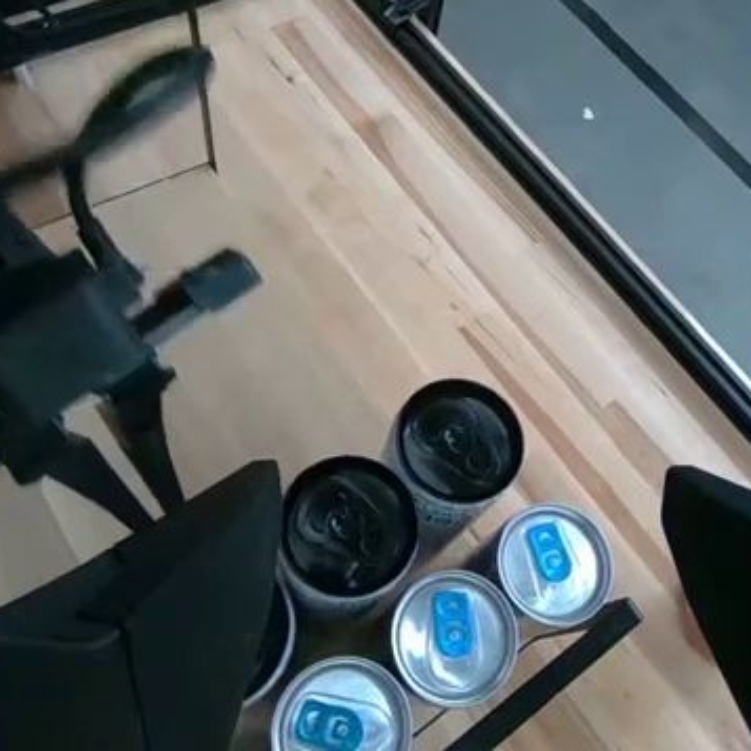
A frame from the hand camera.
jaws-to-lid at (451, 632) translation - 0 mm to the left; 136 mm down; 121 mm forward.
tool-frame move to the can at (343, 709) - 41 mm to the left; 151 mm down; 97 mm forward.
